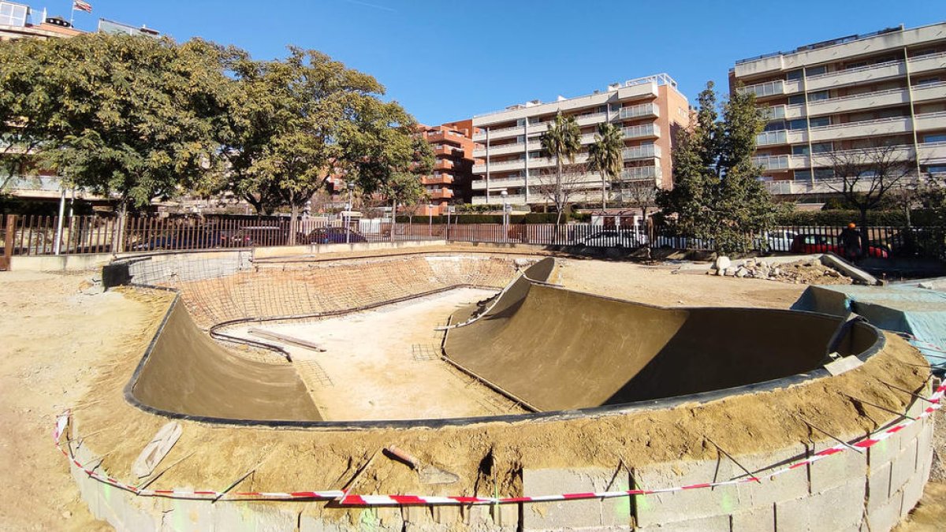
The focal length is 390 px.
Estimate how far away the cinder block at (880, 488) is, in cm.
276.6
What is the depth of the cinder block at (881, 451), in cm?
278.1
